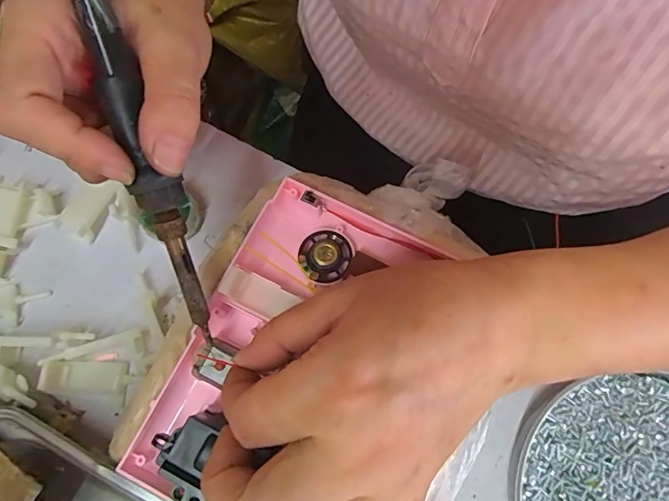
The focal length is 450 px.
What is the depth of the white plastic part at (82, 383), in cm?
25.4
